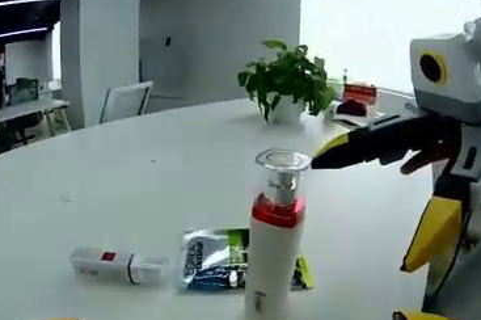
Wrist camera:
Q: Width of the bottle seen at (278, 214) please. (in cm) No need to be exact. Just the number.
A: 4
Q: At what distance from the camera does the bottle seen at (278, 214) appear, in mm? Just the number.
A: 204
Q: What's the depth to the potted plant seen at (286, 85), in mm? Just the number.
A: 960
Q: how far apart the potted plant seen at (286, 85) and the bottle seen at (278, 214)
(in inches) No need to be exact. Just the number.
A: 34
